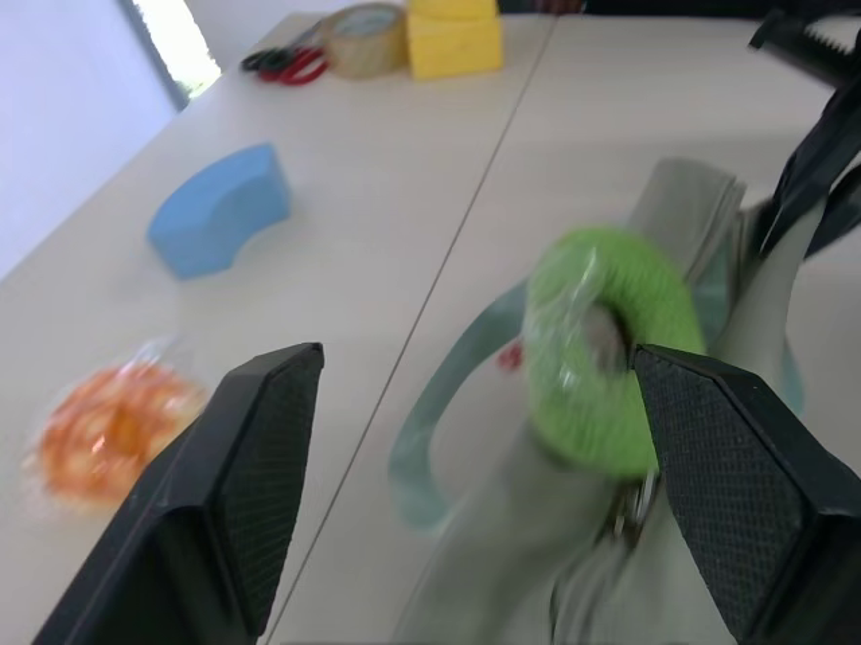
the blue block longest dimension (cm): 12.6
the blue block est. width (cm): 6.7
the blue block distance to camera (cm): 43.2
